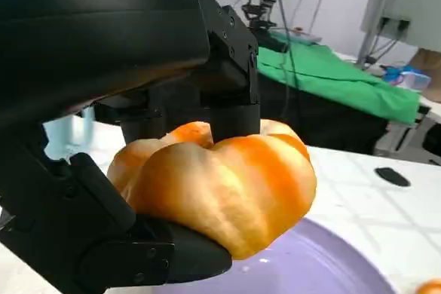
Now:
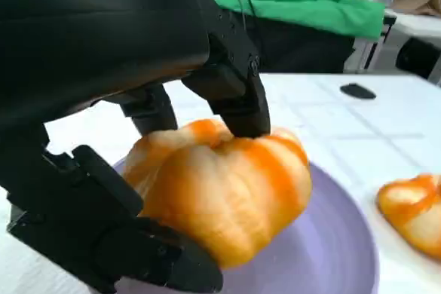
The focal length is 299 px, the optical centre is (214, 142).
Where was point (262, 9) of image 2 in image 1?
[305, 83]
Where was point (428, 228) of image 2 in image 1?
out of view
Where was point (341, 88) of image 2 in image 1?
[377, 171]
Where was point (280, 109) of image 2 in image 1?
[319, 185]
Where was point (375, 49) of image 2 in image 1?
[408, 133]
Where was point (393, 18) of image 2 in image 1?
[428, 108]
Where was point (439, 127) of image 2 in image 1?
out of view
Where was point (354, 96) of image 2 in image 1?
[389, 181]
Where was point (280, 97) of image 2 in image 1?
[318, 172]
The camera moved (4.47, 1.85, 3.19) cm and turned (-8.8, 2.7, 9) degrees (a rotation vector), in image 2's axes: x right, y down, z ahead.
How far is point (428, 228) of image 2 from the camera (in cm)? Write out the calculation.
In image 1: out of view, so can't triangulate
Depth by eye: about 21.5 cm
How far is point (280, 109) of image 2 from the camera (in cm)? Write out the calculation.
In image 1: (319, 185)
Lens distortion: small
Without the rotation = (319, 185) rotated by (8.8, -2.7, -9) degrees = (305, 123)
Shift in x = 305 - 280 = 25 px
Pixels from centre = 305 - 214 = 91 px
Depth = (focal length * move right - pixels from centre * move ahead) / shift = (299 * 4.47 - 91 * 3.19) / 25 = (1336.53 - 290.29) / 25 = 1046.24 / 25 = 41.8 cm
